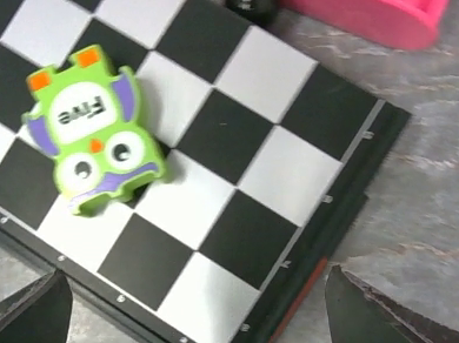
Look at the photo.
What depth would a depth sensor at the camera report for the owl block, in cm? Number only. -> 23.0
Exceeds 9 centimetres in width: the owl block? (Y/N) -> N.
